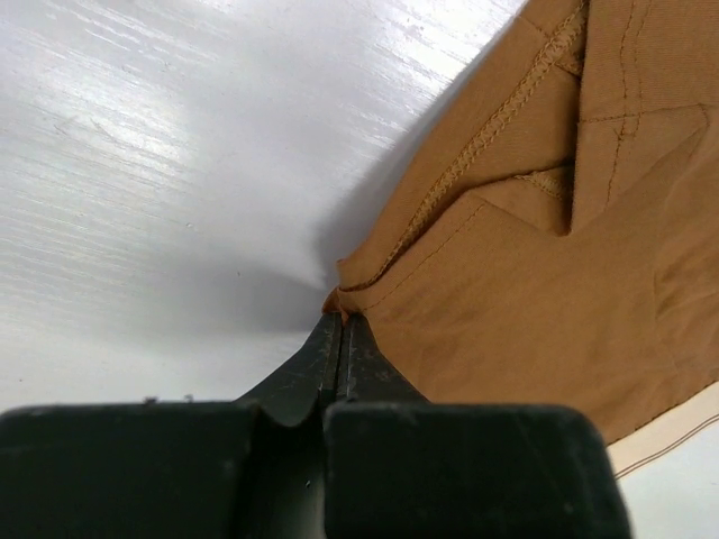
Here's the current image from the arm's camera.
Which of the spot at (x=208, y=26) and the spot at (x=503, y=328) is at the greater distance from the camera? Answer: The spot at (x=503, y=328).
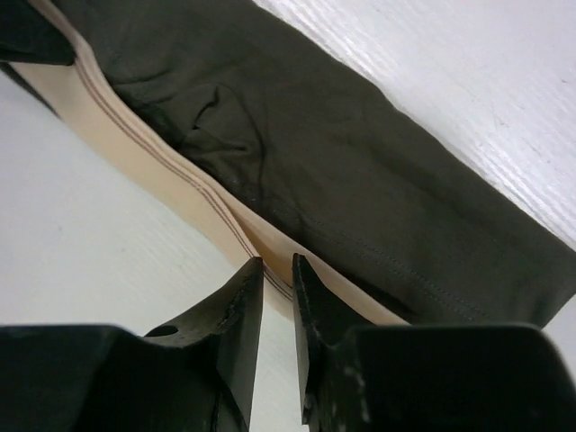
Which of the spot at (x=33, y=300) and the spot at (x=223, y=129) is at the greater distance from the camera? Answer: The spot at (x=33, y=300).
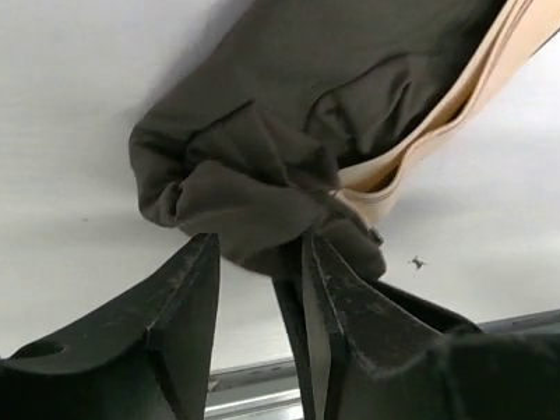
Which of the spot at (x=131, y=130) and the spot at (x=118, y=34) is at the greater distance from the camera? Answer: The spot at (x=131, y=130).
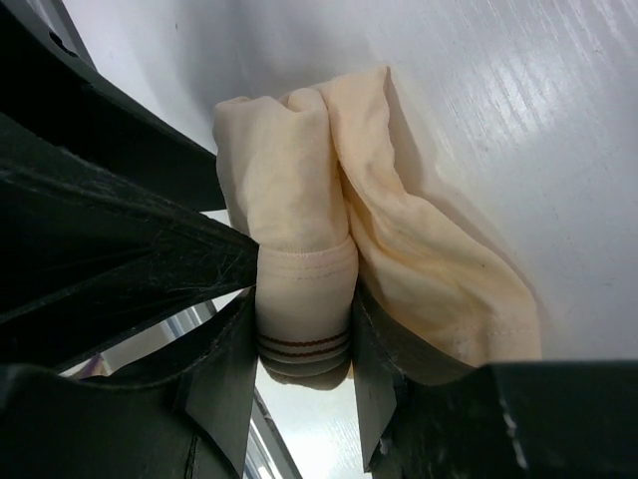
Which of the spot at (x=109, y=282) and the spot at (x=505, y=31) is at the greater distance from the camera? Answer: The spot at (x=109, y=282).
